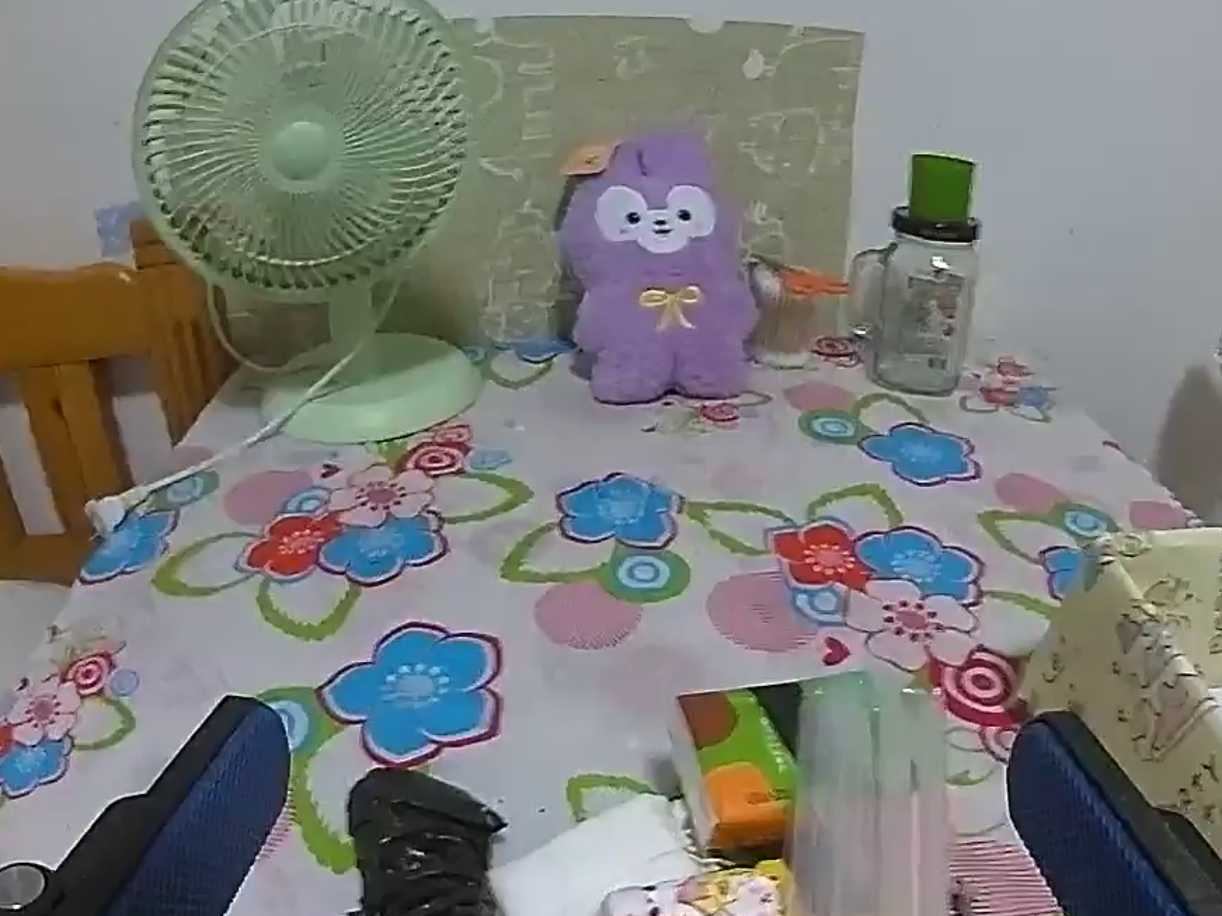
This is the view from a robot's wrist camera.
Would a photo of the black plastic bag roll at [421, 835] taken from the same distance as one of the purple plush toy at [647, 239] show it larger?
no

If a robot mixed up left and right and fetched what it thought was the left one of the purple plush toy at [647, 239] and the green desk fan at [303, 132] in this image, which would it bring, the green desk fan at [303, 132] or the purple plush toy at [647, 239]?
the purple plush toy

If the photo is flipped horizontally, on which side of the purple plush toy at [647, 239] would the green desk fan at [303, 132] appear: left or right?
right

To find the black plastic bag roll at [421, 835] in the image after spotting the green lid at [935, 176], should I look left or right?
left

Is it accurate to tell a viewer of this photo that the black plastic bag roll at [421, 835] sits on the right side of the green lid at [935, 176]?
no

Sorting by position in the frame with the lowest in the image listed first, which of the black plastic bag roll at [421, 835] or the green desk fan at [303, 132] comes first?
the black plastic bag roll

